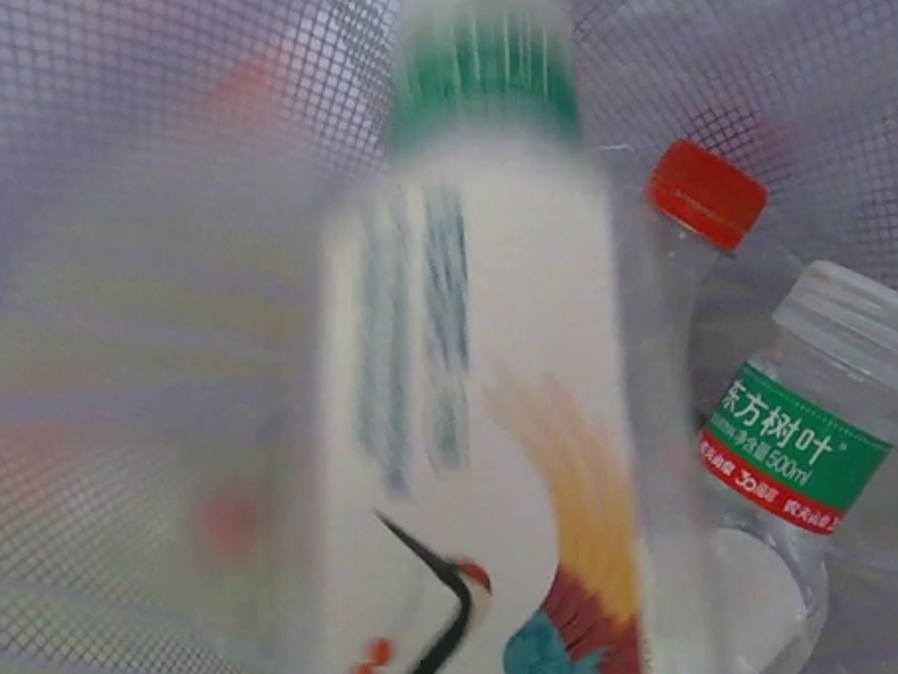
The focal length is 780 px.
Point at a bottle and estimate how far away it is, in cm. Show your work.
Position in the image: (811, 413)
Edge pixels: (700, 452), (842, 521)
Span in pixels = √((842 − 700)² + (521 − 452)²) = 158 px
Physical span ≈ 3.6 cm
Distance from the camera = focal length × physical span ÷ span in pixels = 780 × 3.6 ÷ 158 = 17.8 cm
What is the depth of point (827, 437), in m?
0.173
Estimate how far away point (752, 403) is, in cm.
18.1
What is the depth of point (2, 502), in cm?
17.3
